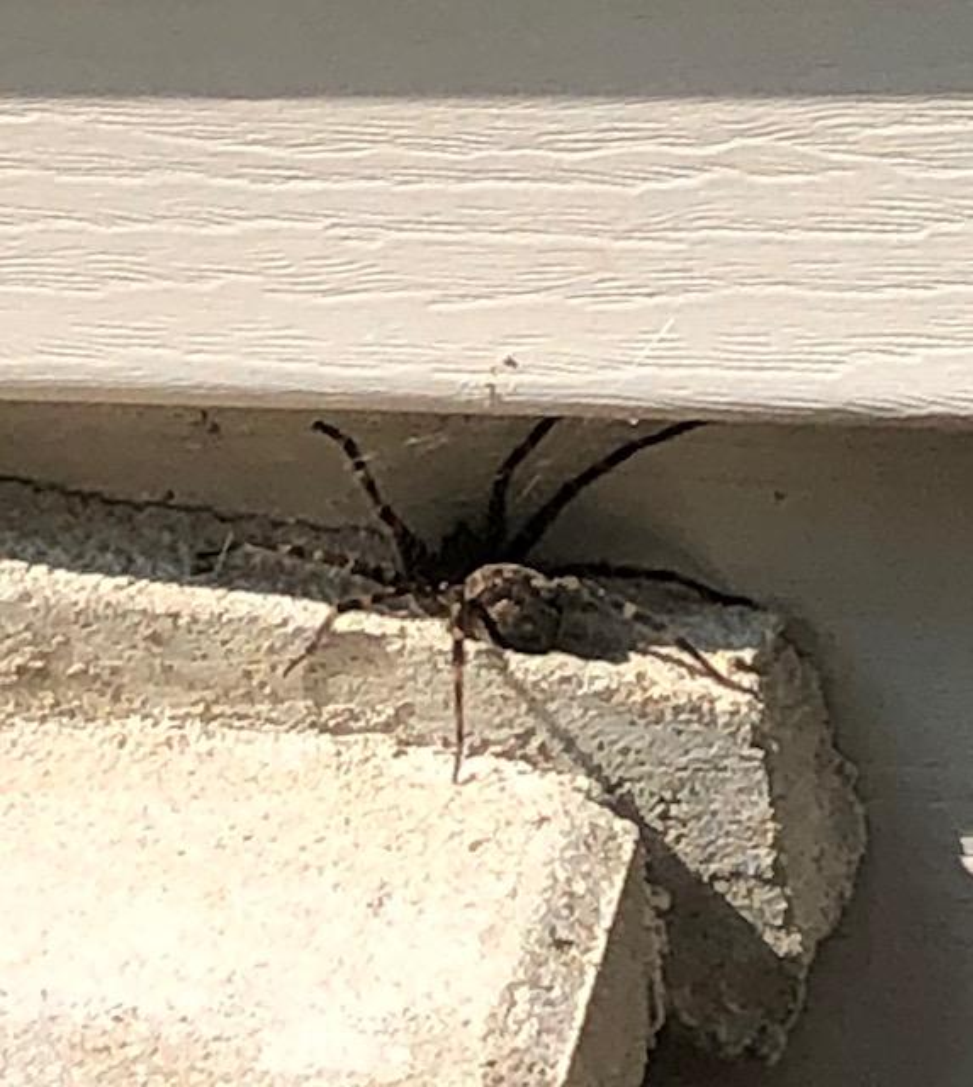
breadth of the spider @ 498,568: 0.056 m
the spider @ 498,568 depth value: 0.504 m
